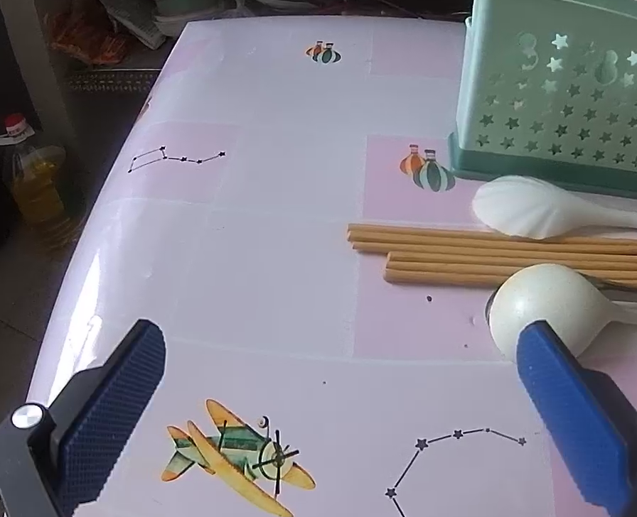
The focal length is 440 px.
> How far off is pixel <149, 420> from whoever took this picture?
0.195 m
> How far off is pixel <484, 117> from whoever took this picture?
0.267 m
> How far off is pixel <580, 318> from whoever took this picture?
0.190 m
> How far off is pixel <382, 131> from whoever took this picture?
0.341 m
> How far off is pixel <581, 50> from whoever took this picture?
0.209 m
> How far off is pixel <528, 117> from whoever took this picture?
0.257 m
